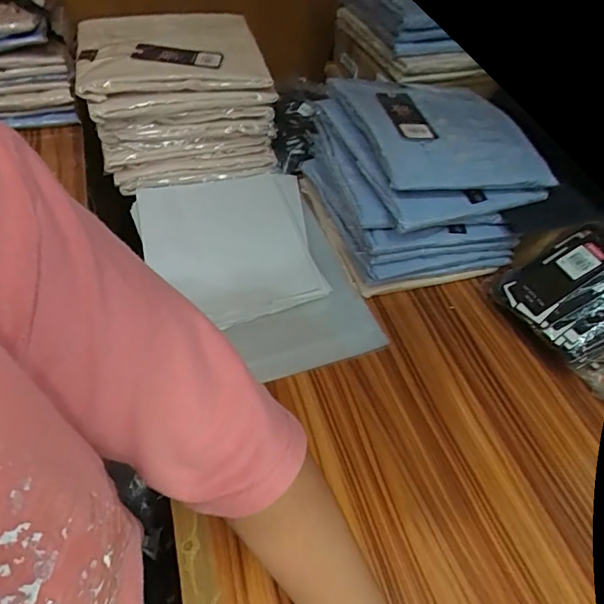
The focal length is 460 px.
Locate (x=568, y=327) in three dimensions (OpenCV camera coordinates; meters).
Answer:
(0.292, 0.028, 0.502)

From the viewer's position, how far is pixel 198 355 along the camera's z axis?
0.235 m

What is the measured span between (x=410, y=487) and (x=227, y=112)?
0.553 metres

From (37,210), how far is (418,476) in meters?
0.417

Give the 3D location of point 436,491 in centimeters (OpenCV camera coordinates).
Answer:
(13.3, 18.7, 45.2)

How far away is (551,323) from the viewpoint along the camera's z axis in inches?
20.15

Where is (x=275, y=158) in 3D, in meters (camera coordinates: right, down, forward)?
(-0.043, -0.236, 0.753)

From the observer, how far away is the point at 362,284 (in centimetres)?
58.5

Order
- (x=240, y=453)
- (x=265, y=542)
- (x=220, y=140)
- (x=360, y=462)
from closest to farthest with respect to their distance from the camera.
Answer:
1. (x=240, y=453)
2. (x=265, y=542)
3. (x=360, y=462)
4. (x=220, y=140)

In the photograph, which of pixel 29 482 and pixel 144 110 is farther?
pixel 144 110

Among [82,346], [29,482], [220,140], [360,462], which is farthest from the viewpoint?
[220,140]

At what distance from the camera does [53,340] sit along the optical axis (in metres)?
0.175

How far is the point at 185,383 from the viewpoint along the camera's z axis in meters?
0.228

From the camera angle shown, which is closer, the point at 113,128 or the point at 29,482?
the point at 29,482

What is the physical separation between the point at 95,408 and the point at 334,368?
0.352 meters

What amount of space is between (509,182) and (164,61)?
0.474m

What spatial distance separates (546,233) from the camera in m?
0.594

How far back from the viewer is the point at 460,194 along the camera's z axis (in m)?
0.532

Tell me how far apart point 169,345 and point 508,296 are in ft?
1.490

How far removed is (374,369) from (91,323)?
1.280 feet

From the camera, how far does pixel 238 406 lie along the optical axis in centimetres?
24.8

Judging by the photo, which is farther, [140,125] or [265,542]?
[140,125]

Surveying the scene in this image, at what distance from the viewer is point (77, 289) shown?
0.588ft
